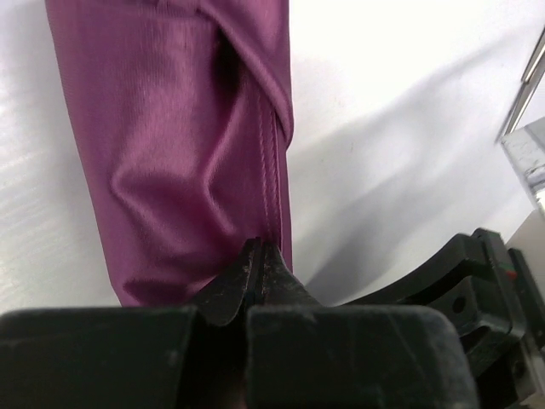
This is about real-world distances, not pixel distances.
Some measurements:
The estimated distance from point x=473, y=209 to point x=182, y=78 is 273 mm.
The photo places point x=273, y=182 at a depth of 140 mm.
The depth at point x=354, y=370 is 31 mm.
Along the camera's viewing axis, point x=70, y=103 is 102 mm out.
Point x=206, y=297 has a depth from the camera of 83 mm.
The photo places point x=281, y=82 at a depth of 129 mm.
